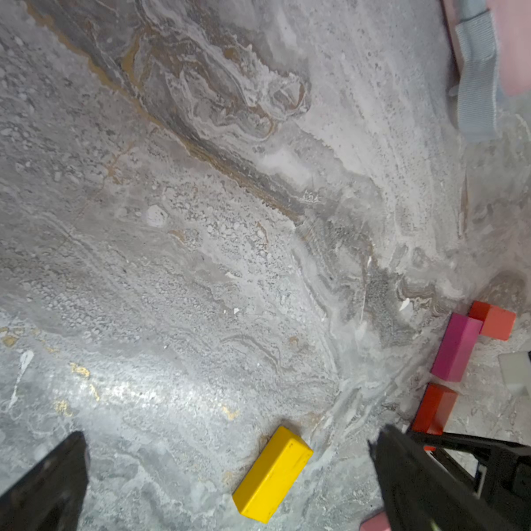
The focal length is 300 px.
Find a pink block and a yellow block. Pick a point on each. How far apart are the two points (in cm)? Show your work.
Pink block: at (463, 328), depth ≈ 27.4 cm
Yellow block: at (280, 463), depth ≈ 20.6 cm
Difference in the image plane ≈ 19.4 cm
Depth difference = 27.4 - 20.6 = 6.8 cm
Total distance = sqrt(difference in the image plane^2 + depth difference^2) = sqrt(19.4^2 + 6.8^2) = 20.6 cm
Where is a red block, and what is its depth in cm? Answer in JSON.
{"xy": [498, 319], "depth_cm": 29.4}
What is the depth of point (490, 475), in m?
0.222
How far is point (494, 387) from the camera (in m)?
0.362
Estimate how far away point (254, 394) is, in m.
0.201
